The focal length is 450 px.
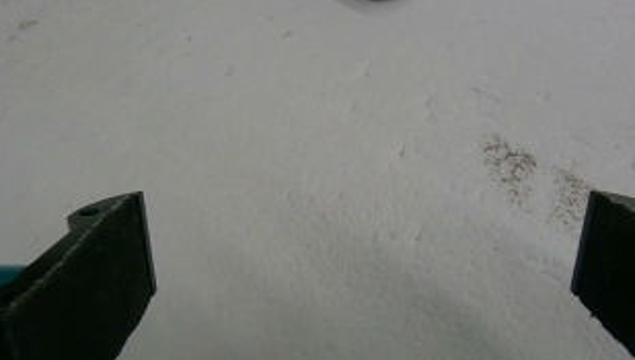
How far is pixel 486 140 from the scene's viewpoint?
0.524 feet

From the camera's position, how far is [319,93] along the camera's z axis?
0.177 m

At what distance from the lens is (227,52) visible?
193 millimetres

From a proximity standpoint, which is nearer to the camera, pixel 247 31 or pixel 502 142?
pixel 502 142

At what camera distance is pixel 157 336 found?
12.6 centimetres

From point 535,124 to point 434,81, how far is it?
4.1 cm

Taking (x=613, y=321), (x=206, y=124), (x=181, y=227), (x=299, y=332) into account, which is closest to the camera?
(x=613, y=321)

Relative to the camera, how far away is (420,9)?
0.204m

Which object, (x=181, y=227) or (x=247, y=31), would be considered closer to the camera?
(x=181, y=227)

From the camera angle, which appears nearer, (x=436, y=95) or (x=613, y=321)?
(x=613, y=321)

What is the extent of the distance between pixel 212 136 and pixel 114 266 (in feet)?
0.308

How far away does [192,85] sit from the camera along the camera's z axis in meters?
0.183

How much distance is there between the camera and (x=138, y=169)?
160 mm

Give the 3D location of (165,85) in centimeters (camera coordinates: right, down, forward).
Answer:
(-6.2, -3.9, 18.4)

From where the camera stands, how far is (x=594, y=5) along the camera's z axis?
199mm

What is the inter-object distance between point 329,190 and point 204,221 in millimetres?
43

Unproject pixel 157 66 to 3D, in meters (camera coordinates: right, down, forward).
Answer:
(-0.068, -0.048, 0.190)

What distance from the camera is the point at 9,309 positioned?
0.054 meters

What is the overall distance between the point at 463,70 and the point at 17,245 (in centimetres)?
17.3

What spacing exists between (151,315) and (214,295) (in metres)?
0.019

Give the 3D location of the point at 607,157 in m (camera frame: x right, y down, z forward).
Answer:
(0.099, -0.008, 0.153)

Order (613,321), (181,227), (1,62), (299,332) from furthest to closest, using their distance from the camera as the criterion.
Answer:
1. (1,62)
2. (181,227)
3. (299,332)
4. (613,321)

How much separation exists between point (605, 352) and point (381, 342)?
59mm
